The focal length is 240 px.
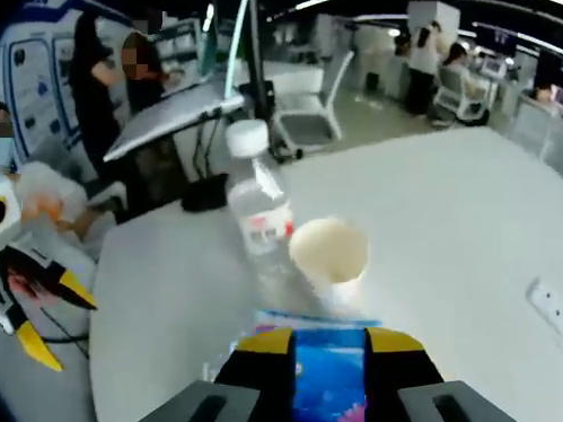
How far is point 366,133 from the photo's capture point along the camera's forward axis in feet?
7.56

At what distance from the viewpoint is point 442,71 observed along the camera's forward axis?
187.5cm

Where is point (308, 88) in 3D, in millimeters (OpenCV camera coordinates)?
(173, -923, 1631)

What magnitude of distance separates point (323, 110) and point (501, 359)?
4.425 ft

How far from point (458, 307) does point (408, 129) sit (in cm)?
270.0

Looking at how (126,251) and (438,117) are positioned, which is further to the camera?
(438,117)

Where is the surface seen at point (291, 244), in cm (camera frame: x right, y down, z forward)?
(0.9, 2.8, 20.4)

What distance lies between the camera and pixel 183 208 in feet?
1.30

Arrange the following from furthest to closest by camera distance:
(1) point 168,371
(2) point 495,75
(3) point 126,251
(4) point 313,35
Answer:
1. (4) point 313,35
2. (2) point 495,75
3. (3) point 126,251
4. (1) point 168,371

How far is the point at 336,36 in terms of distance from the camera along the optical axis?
3672 millimetres

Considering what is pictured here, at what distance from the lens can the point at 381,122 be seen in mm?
2526

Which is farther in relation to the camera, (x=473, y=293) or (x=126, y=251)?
(x=126, y=251)

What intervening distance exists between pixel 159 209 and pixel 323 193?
1.000 feet

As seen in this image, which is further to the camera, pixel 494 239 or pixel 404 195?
pixel 404 195

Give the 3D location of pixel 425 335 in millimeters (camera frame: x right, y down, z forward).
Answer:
(141, 126, 184)

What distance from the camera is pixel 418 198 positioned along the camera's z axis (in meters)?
0.35

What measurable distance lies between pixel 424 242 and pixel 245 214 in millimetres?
236

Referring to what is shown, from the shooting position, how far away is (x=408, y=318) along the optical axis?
0.20m

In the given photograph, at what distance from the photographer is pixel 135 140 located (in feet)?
1.09

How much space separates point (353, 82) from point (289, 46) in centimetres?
137.1

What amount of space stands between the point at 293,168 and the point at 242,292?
0.878 feet

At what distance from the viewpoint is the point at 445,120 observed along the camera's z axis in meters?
2.30

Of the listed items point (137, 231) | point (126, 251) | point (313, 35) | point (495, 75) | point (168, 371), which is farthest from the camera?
point (313, 35)
